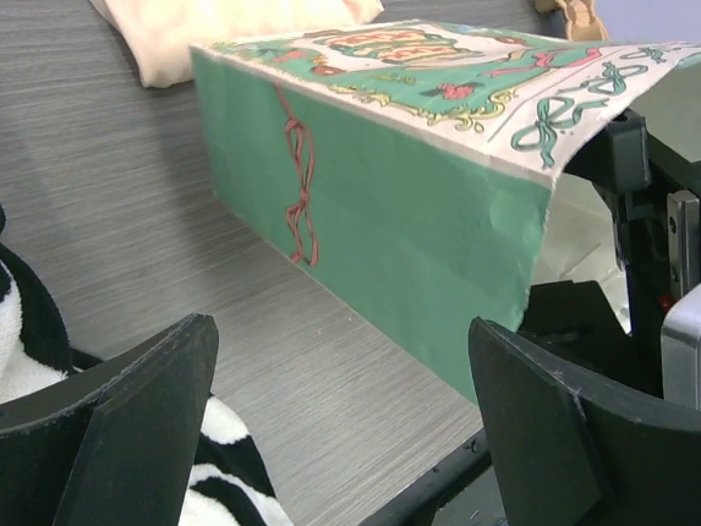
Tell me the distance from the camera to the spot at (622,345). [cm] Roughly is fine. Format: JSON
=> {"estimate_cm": 22}
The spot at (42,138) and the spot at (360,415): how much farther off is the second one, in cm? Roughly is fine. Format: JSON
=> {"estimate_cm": 11}
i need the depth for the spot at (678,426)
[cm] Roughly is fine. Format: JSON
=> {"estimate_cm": 6}
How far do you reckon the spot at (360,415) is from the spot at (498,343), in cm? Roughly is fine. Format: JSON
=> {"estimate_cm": 34}
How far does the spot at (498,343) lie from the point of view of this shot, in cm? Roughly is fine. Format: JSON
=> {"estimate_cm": 12}
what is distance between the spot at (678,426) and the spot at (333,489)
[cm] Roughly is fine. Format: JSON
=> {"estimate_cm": 40}
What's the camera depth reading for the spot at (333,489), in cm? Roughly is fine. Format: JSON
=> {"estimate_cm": 42}
